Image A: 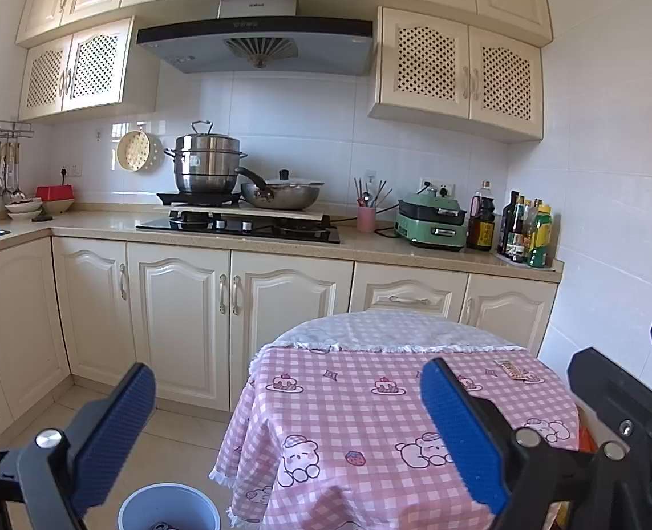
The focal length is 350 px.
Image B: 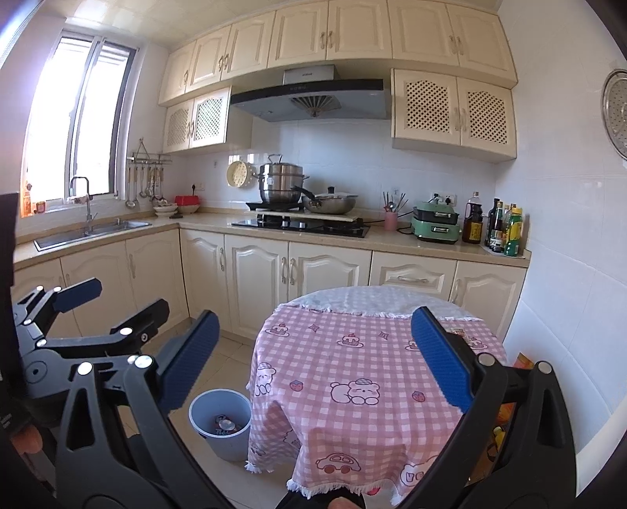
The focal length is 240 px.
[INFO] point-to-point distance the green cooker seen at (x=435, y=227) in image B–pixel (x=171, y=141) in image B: 2079 mm
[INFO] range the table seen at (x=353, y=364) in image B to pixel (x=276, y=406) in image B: 161 mm
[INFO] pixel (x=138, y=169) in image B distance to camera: 1517 mm
